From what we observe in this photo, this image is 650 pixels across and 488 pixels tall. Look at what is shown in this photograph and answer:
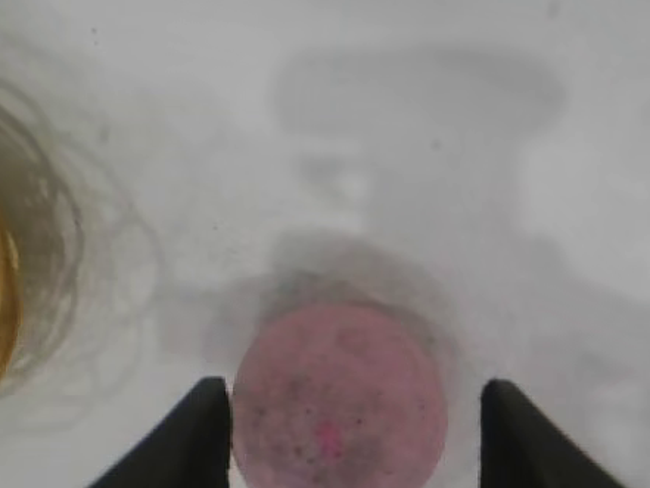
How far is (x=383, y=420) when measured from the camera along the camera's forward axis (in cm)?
16.5

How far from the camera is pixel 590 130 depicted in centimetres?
21.1

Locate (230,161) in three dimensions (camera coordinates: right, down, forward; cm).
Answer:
(-2.8, -2.5, 22.7)

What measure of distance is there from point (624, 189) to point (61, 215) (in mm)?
167

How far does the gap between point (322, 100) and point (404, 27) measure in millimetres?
32

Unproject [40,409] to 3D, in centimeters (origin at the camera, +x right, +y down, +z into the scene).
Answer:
(-8.8, 5.1, 24.2)

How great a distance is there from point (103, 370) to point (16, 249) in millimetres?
45

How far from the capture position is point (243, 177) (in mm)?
226

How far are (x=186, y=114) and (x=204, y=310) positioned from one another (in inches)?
2.33

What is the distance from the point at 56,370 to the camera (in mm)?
240

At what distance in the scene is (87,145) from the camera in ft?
0.763

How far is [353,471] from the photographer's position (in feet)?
0.538

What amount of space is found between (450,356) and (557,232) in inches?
1.88

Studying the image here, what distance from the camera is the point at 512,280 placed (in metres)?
0.217

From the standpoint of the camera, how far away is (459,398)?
0.222 m

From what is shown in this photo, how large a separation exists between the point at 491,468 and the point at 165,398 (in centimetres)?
14.5

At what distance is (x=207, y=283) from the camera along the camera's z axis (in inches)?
9.09

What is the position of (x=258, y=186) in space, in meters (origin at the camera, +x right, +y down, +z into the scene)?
(-0.020, -0.017, 0.226)
